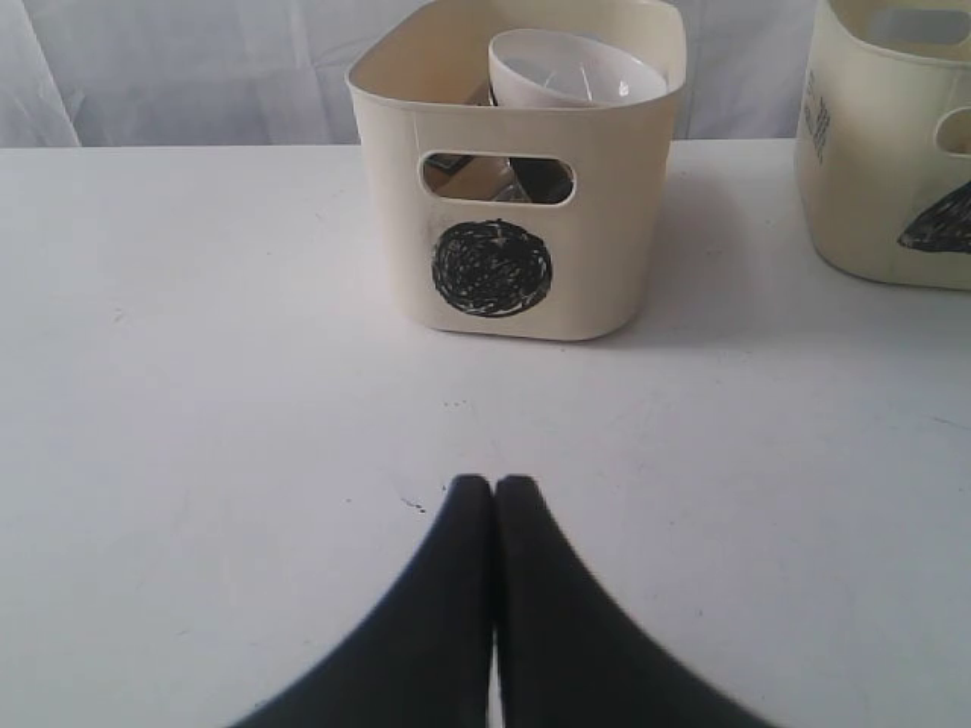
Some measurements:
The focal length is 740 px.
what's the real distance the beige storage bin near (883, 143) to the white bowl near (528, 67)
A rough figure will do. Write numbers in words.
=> twenty-one centimetres
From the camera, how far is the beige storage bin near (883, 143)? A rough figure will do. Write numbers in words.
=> forty-three centimetres
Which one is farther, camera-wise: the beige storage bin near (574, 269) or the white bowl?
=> the white bowl
